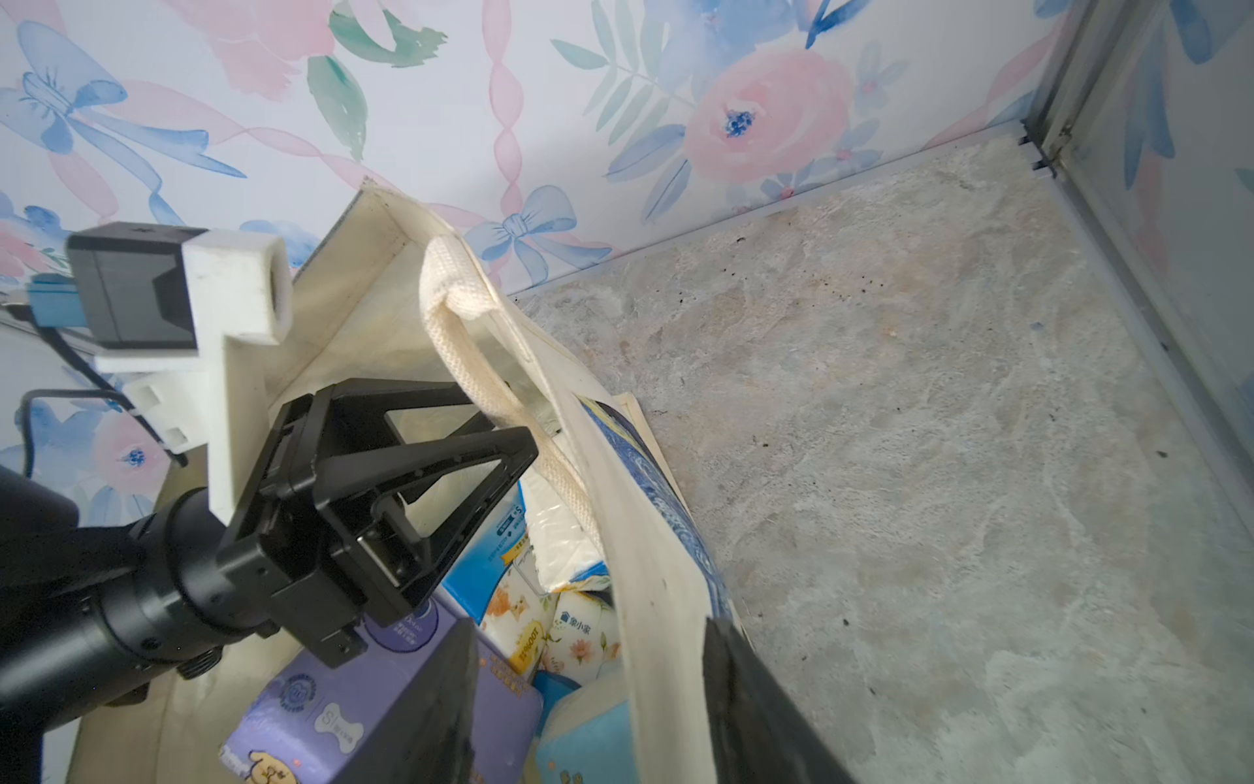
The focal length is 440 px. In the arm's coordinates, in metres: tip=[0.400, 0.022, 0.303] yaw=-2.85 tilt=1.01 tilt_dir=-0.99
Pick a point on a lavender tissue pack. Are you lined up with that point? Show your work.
Lavender tissue pack: pixel (337, 705)
Where the gripper would land, going straight down: (759, 640)
Error right in the image ≈ -0.180 m
Error up in the image ≈ -0.028 m
Image right, in the arm's axes = (cos(yaw), sin(yaw)) = (cos(-2.85), sin(-2.85)) = (-0.958, -0.287)
Image up, in the arm's axes = (-sin(yaw), cos(yaw)) = (0.287, -0.958)
Move = error right · image right + error up · image up = -0.180 · (-0.958, -0.287) + (-0.028) · (0.287, -0.958) = (0.164, 0.078) m
New position = tip + move = (0.400, 0.022) + (0.164, 0.078) = (0.564, 0.100) m
Distance to move = √(0.164² + 0.078²) = 0.182 m
Lined up (within 0.02 m)? 0.182 ≥ 0.02, so no
